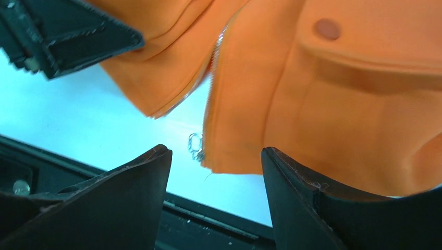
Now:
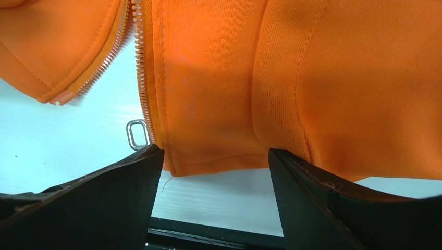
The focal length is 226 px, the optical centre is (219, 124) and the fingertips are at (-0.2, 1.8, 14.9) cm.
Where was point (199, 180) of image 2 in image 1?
[230, 179]
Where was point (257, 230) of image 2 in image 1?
[269, 224]
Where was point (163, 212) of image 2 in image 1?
[202, 199]
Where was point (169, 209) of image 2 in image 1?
[207, 197]
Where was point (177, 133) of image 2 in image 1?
[219, 144]
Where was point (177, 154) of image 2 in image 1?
[217, 158]
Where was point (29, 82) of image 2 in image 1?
[142, 103]
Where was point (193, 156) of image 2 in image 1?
[226, 160]
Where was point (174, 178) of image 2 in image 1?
[213, 174]
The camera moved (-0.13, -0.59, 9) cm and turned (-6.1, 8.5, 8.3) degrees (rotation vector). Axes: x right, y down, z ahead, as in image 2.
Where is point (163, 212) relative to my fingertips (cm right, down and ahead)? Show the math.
In image 1: (202, 199)
Lens distortion: small
With the camera's turn undone = (202, 199) rotated by (6.1, -8.5, -8.3) degrees = (178, 178)
Disparity in y = 178 − 212 = -34 px
Pixels from centre = 178 − 124 = 54 px
Depth = (focal length × move down − pixels from centre × move ahead) ÷ disparity = (226 × (-0.59) − 54 × 9) ÷ (-34) = (-133.34 − 486) ÷ (-34) = -619.34 ÷ (-34) = 18.2 cm
Right of the camera = (x − centre x) × depth ÷ focal length = (163 − 219) × 18.2 ÷ 226 = -4.5 cm
Down from the camera = (y − centre y) × depth ÷ focal length = (212 − 124) × 18.2 ÷ 226 = 7.1 cm
From the fingertips = (right, down, depth) − fingertips = (-4.5, 7.1, 18.2) − (-0.2, 1.8, 14.9) = (-4.3, 5.3, 3.3) cm
Would closing now pinch that exact spot? no
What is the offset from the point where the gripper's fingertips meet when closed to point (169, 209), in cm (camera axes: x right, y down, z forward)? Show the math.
In image 1: (207, 197)
Lens distortion: small
With the camera's turn undone = (207, 197) rotated by (6.1, -8.5, -8.3) degrees = (183, 176)
Disparity in y = 176 − 209 = -33 px
Pixels from centre = 176 − 124 = 52 px
Depth = (focal length × move down − pixels from centre × move ahead) ÷ disparity = (226 × (-0.59) − 52 × 9) ÷ (-33) = (-133.34 − 468) ÷ (-33) = -601.34 ÷ (-33) = 18.2 cm
Right of the camera = (x − centre x) × depth ÷ focal length = (169 − 219) × 18.2 ÷ 226 = -4.0 cm
Down from the camera = (y − centre y) × depth ÷ focal length = (209 − 124) × 18.2 ÷ 226 = 6.8 cm
From the fingertips = (right, down, depth) − fingertips = (-4.0, 6.8, 18.2) − (-0.2, 1.8, 14.9) = (-3.8, 5.0, 3.3) cm
Would closing now pinch that exact spot? no
